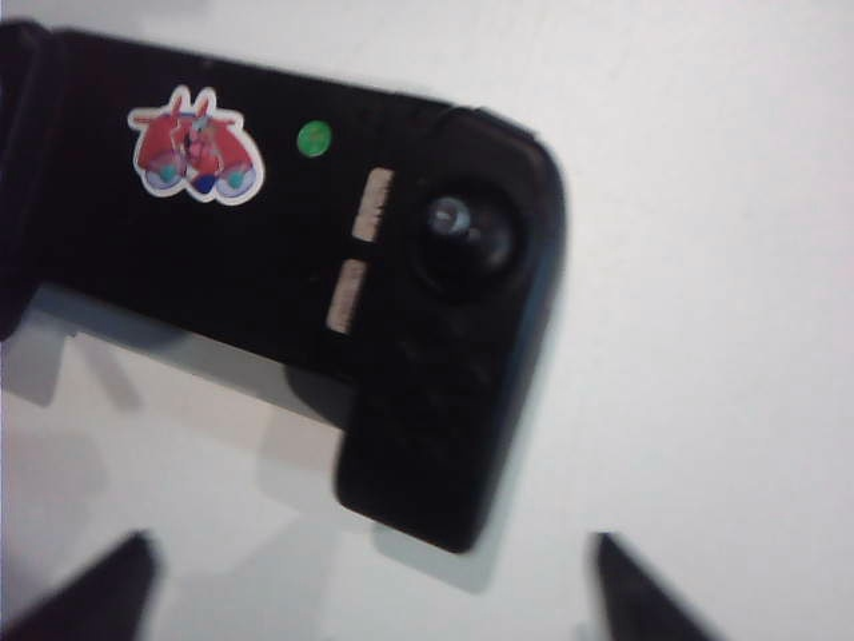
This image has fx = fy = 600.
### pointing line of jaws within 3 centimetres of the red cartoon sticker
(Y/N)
N

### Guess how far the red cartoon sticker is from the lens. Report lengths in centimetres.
17.8 centimetres

